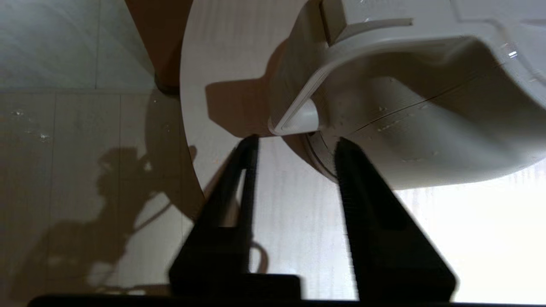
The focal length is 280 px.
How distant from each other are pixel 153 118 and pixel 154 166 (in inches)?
6.99

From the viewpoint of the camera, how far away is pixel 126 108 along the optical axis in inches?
39.55

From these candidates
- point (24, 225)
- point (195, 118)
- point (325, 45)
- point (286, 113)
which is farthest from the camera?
point (24, 225)

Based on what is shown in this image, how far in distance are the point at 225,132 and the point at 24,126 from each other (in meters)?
1.052

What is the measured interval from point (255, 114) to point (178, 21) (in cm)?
52.9

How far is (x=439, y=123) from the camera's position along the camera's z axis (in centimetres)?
14.5

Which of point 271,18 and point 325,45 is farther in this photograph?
point 271,18

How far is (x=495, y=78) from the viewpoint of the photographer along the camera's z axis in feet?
0.389

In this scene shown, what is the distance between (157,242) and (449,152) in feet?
3.249

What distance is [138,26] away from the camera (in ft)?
2.237

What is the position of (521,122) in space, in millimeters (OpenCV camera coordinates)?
(112, -15, 125)

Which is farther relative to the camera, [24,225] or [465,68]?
[24,225]

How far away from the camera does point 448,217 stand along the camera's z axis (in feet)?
0.982

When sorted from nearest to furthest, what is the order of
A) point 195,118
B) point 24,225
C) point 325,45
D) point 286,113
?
point 325,45 < point 286,113 < point 195,118 < point 24,225

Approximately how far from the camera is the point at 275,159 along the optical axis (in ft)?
0.883

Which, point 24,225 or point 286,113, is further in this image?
point 24,225

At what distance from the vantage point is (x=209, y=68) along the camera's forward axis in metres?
0.269

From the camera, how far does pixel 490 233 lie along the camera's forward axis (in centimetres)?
30.7

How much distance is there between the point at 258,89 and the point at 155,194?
0.837 meters

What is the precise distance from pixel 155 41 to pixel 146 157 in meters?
0.427

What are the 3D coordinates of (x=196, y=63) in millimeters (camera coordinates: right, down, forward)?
(-75, -90, 268)

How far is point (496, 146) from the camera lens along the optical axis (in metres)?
0.139

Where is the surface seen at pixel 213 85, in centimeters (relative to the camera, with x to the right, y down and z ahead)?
(-5.9, -6.9, 26.7)
